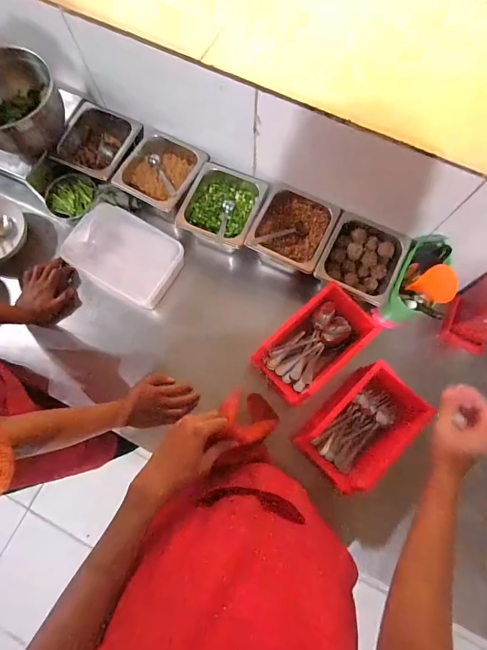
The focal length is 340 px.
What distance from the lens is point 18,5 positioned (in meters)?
0.850

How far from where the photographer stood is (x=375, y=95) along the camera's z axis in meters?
0.865

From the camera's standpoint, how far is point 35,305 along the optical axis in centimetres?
77.1

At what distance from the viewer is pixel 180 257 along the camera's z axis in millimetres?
765

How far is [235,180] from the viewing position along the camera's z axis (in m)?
0.813

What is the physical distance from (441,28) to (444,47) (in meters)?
0.039

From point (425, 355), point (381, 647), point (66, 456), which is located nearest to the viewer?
point (381, 647)

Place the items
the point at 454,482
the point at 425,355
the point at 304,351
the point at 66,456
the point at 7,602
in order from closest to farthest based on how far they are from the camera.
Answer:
the point at 454,482
the point at 304,351
the point at 66,456
the point at 425,355
the point at 7,602

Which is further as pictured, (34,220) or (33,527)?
(33,527)

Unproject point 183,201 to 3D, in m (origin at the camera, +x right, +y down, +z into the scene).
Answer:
(-0.133, -0.273, 0.755)

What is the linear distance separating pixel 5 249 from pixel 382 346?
3.452 feet

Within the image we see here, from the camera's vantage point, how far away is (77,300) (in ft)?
2.654

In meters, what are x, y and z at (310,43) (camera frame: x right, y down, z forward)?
(0.163, -0.685, 0.832)

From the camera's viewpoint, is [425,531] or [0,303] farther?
[0,303]

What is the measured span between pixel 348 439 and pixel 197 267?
0.553 metres

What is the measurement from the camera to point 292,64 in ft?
2.819

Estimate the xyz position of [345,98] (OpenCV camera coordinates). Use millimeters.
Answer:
(263, -586, 883)

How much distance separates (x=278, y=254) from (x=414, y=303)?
28.4 centimetres

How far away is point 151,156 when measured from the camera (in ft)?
2.663

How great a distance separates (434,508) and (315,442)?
0.844 feet

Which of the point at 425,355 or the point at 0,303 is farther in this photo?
the point at 425,355

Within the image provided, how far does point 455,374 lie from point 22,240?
114.9cm

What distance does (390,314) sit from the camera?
0.748m
